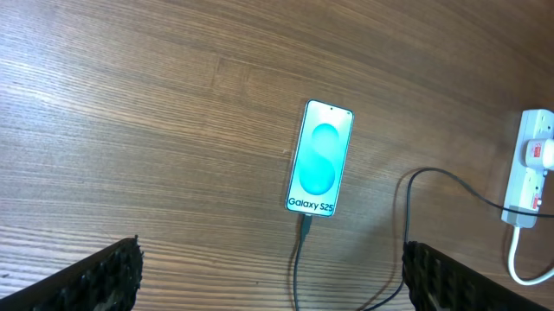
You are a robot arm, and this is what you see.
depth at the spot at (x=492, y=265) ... 49 cm
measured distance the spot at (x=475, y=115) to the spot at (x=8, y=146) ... 63 cm
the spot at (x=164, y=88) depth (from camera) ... 31 cm
